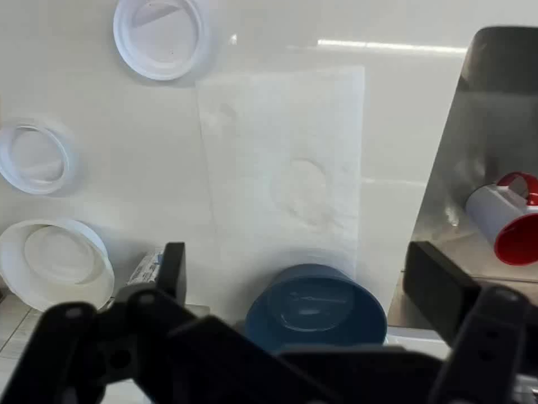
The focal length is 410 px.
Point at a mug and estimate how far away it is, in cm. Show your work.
Pixel: (520, 229)
Endpoints: (496, 183), (536, 261)
Size in pixels = √((536 - 496)² + (261 - 183)²) = 88 px
Physical size ≈ 12.8 cm
Depth = focal length · physical size / size in pixels = 410 · 12.8 / 88 = 59.6 cm
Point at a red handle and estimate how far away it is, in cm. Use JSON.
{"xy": [535, 197], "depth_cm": 57.1}
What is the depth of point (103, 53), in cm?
45.1
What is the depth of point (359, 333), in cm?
55.9
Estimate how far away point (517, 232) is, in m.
0.616
